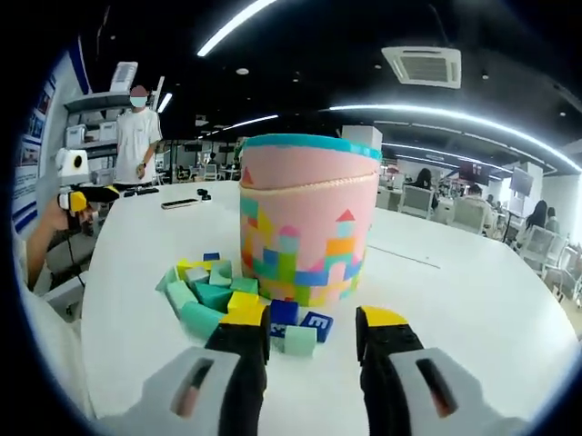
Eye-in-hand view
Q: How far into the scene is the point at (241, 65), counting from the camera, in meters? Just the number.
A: 2.275
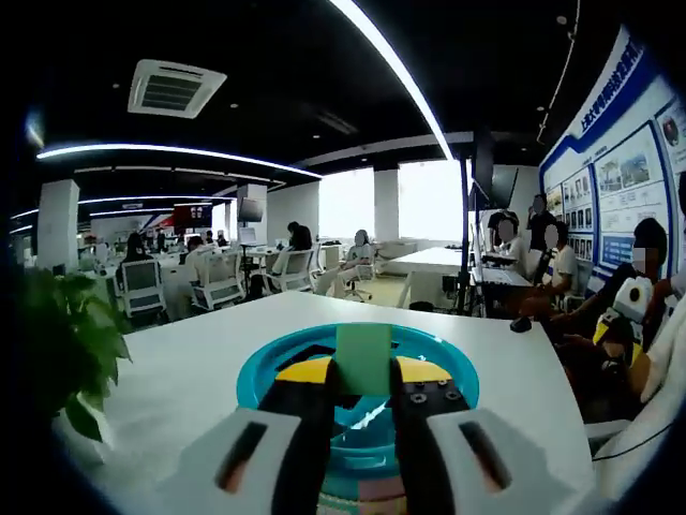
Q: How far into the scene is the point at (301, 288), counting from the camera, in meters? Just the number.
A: 2.521
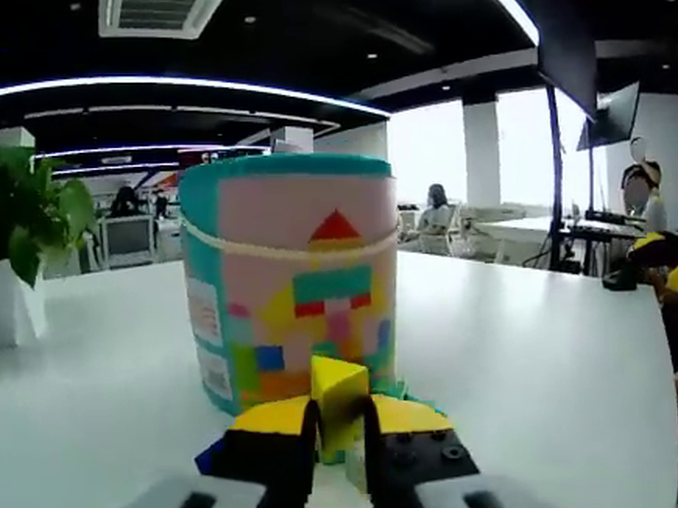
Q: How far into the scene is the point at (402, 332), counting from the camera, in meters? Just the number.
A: 0.417
